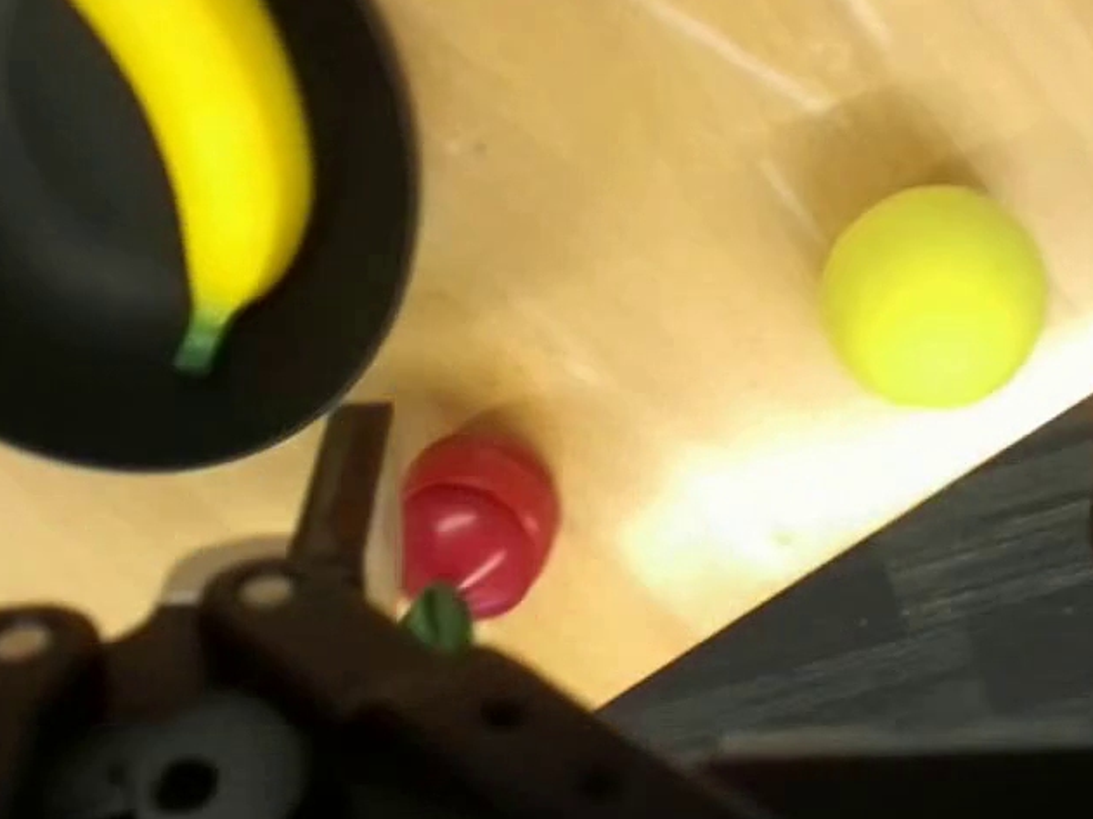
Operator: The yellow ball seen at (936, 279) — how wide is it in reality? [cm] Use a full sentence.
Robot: Edge to edge, the yellow ball seen at (936, 279) spans 5.6 cm.
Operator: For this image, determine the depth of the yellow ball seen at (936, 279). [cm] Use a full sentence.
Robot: From where the picture was taken, the yellow ball seen at (936, 279) is about 32.1 cm away.
